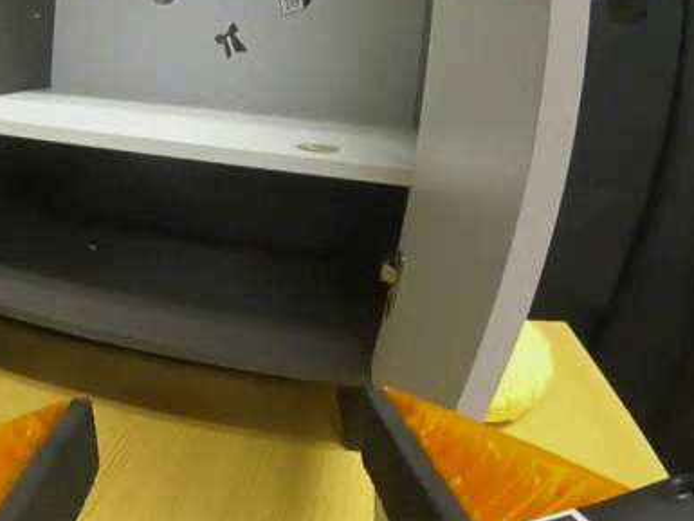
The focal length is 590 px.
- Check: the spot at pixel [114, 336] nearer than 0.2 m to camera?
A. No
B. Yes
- A. No
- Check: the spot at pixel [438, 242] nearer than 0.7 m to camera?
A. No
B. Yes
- B. Yes
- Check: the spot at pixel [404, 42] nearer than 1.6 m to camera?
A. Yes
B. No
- A. Yes
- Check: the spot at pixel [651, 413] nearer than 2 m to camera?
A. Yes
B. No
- A. Yes
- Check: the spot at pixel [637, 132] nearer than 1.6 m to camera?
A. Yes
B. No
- A. Yes
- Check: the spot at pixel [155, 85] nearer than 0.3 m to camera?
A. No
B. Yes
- A. No
